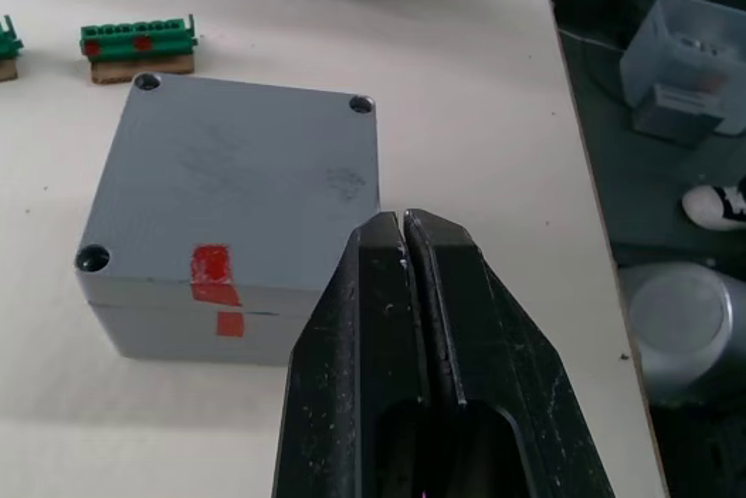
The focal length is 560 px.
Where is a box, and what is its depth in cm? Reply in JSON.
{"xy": [227, 216], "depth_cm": 14.8}
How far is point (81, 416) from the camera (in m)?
0.167
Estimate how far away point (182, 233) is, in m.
0.144
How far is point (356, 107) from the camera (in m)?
0.183
